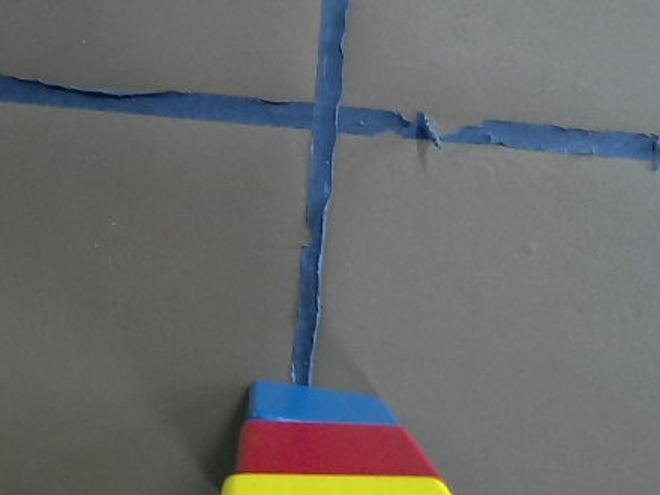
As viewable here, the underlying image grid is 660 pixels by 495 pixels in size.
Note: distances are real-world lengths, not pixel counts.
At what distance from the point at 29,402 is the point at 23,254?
5.5cm

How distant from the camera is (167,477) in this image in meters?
0.26

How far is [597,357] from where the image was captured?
270 millimetres

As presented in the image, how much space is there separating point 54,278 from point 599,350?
20.6cm

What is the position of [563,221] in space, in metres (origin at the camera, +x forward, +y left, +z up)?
(0.268, -0.087, 0.010)

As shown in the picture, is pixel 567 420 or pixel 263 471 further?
pixel 567 420

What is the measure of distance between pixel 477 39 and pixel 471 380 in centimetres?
12.7

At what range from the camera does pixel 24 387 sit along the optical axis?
0.25 m

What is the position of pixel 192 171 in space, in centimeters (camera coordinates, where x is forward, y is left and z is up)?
(25.6, 5.1, 2.8)

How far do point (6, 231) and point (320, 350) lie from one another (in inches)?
4.89

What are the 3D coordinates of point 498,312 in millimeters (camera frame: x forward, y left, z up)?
(267, -63, -25)

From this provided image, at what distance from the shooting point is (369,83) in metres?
0.26

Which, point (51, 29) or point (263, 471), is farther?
point (51, 29)

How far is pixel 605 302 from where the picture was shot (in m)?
0.27

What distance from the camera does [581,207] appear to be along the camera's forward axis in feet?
0.88

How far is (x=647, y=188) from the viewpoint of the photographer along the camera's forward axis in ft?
0.89

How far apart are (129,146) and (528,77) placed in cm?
15.0

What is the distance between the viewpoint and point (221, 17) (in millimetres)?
256

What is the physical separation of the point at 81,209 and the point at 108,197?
0.01 metres

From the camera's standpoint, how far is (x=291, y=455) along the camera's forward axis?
0.18 metres

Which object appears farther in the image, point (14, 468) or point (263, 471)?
point (14, 468)
